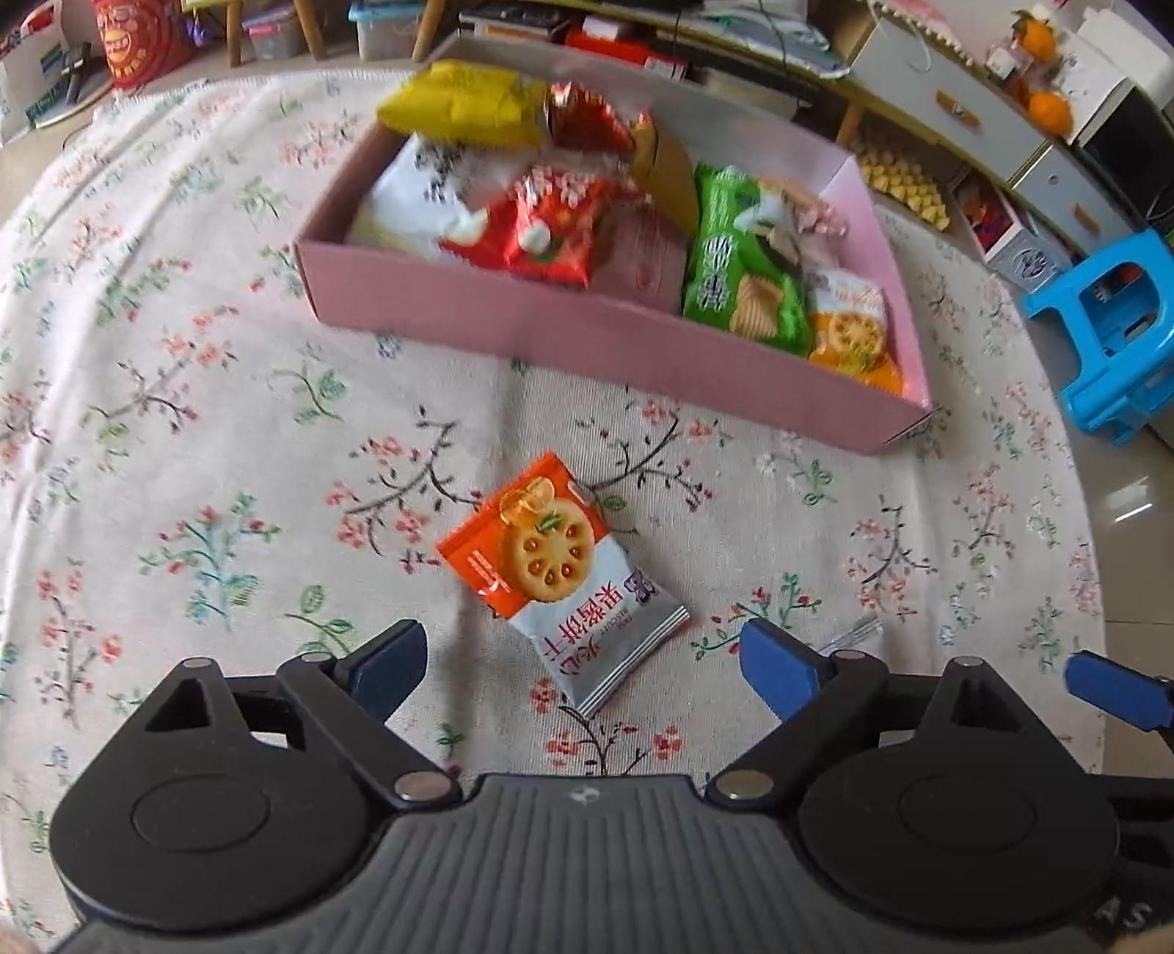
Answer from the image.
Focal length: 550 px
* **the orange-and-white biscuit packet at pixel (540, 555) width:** 1.6 inches.
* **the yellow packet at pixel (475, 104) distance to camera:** 6.1 inches.
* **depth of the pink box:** 6.5 inches.
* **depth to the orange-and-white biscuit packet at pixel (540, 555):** 6.5 inches.
